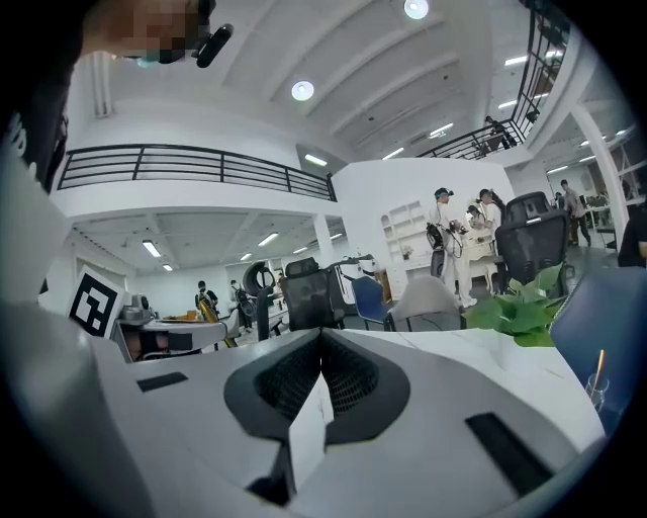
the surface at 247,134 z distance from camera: 2.8 meters.
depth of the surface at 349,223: 4.0 meters.
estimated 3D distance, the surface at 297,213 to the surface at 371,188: 1.9 meters.
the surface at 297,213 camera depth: 3.3 meters.
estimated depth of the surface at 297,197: 3.2 meters.
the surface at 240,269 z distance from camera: 6.3 meters.
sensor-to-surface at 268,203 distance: 2.7 meters.
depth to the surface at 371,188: 3.4 meters.
